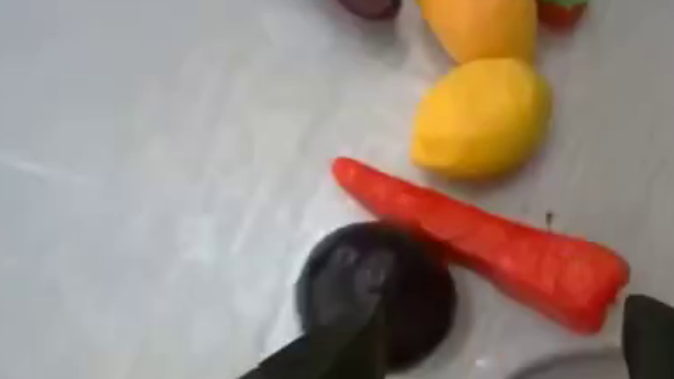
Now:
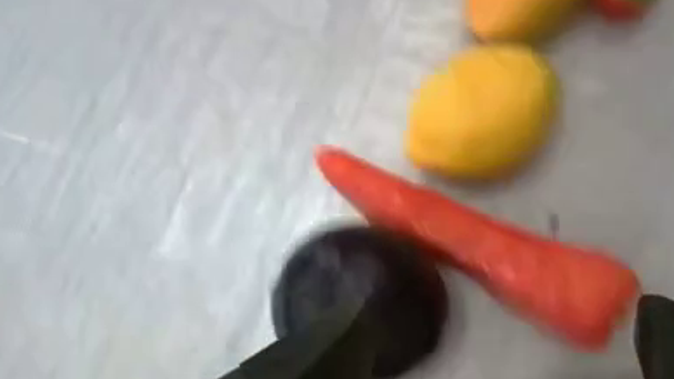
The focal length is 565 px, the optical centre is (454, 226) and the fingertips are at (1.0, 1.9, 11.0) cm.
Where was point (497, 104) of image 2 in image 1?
[493, 112]
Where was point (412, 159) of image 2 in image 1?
[417, 164]
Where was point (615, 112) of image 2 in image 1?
[598, 112]
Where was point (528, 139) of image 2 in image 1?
[524, 142]
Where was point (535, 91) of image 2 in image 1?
[527, 98]
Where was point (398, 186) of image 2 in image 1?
[405, 190]
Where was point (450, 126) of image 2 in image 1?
[451, 132]
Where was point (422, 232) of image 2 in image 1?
[429, 229]
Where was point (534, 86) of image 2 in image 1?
[525, 93]
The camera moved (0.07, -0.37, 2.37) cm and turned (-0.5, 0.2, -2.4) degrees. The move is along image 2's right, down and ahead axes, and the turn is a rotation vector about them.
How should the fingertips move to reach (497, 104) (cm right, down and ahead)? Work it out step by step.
Match in image 1: (493, 112)
Lens distortion: small
Corrected for the turn = (493, 112) rotated by (0.5, -0.2, 2.4) degrees = (496, 109)
Disparity in y = 109 - 104 = 5 px, too small to triangulate
Estimated depth ~ 23.1 cm
Right of the camera = (x - centre x) * depth / focal length = (497 - 454) * 23.1 / 565 = 1.8 cm
Down from the camera = (y - centre y) * depth / focal length = (104 - 226) * 23.1 / 565 = -5.0 cm
From the fingertips = (right, down, depth) - fingertips = (1.8, -5.0, 23.1) - (1.0, 1.9, 11.0) = (0.8, -6.9, 12.1) cm
Would closing now pinch that exact spot? no
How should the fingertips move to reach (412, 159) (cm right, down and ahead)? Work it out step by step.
Match in image 1: (417, 164)
Lens distortion: small
Corrected for the turn = (417, 164) rotated by (0.5, -0.2, 2.4) degrees = (418, 157)
Disparity in x = 418 - 412 = 6 px, too small to triangulate
Estimated depth ~ 24.8 cm
Right of the camera = (x - centre x) * depth / focal length = (412 - 454) * 24.8 / 565 = -1.8 cm
Down from the camera = (y - centre y) * depth / focal length = (159 - 226) * 24.8 / 565 = -2.9 cm
From the fingertips = (right, down, depth) - fingertips = (-1.8, -2.9, 24.8) - (1.0, 1.9, 11.0) = (-2.8, -4.8, 13.8) cm
Would closing now pinch that exact spot? no
